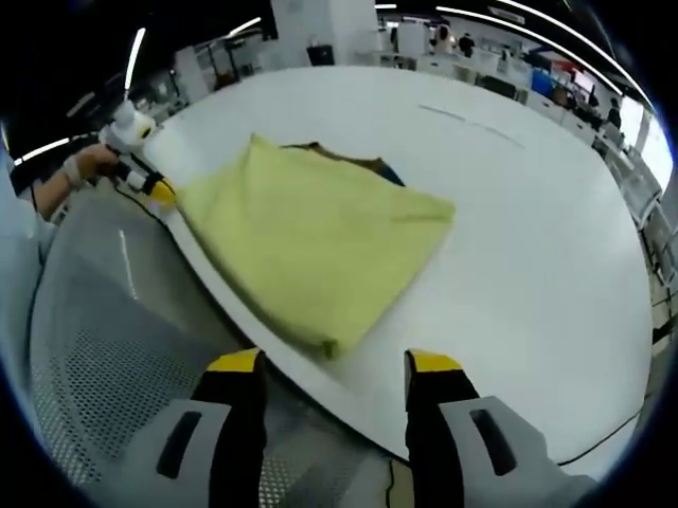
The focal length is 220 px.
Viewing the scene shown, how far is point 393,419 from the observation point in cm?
12.1

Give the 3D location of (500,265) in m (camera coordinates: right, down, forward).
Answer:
(0.162, 0.011, 0.177)

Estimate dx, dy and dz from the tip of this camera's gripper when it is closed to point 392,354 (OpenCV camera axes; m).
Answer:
(0.031, 0.018, 0.022)

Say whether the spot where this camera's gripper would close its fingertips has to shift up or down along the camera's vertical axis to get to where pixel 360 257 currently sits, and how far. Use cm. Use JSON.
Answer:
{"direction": "up", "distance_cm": 5.2}

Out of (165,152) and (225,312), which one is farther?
(165,152)

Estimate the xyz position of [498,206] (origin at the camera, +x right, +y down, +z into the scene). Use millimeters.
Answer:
(202, -59, 220)

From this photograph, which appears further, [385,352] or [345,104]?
[345,104]

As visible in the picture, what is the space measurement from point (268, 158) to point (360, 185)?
0.175 metres

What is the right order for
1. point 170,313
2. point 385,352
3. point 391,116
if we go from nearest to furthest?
point 385,352
point 170,313
point 391,116

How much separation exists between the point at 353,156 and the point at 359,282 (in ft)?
0.675

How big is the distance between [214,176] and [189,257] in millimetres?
177

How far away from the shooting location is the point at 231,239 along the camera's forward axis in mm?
237

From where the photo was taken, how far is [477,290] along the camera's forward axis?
0.167 metres

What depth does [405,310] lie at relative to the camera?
169 millimetres

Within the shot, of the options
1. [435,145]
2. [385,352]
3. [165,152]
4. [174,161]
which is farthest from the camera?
[165,152]

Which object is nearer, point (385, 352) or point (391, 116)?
point (385, 352)

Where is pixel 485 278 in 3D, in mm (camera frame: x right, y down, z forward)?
(139, 23, 172)

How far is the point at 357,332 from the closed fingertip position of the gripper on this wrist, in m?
0.036

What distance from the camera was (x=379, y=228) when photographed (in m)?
0.220

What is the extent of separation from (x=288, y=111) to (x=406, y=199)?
44.3 cm

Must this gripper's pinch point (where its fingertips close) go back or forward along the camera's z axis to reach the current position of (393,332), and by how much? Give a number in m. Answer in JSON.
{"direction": "forward", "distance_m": 0.032}

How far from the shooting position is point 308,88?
64.5 centimetres

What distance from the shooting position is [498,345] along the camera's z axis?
136mm

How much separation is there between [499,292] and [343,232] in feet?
0.536

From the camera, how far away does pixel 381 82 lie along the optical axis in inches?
24.39

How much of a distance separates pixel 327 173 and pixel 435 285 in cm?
19.7

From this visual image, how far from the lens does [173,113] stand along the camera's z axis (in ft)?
11.674
